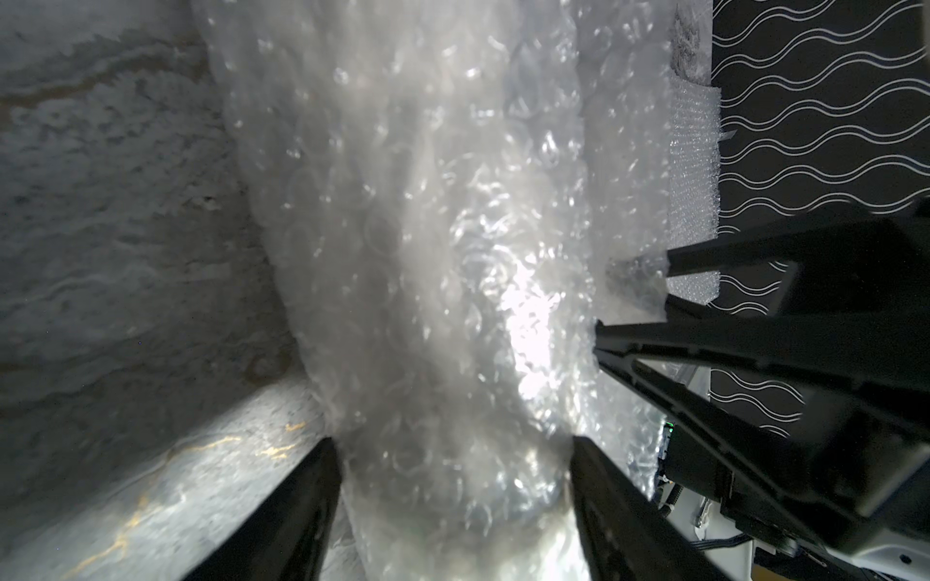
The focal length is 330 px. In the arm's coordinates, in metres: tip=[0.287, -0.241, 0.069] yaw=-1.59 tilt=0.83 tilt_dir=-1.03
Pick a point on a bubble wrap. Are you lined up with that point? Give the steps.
Bubble wrap: at (405, 117)
Where the gripper would land, going straight down: (460, 463)
Error right in the image ≈ -0.026 m
Error up in the image ≈ 0.083 m
Image right, in the arm's axes = (cos(yaw), sin(yaw)) = (cos(-1.59), sin(-1.59)) = (-0.019, -1.000)
Image up, in the arm's axes = (-sin(yaw), cos(yaw)) = (1.000, -0.019)
Move = error right × image right + error up × image up = -0.026 × (-0.019, -1.000) + 0.083 × (1.000, -0.019) = (0.083, 0.024) m
Goal = tip + move = (0.287, -0.241) + (0.083, 0.024) = (0.370, -0.217) m
Length of the move = √(0.083² + 0.024²) = 0.086 m
Lined up (within 0.02 m)? 0.086 ≥ 0.02, so no
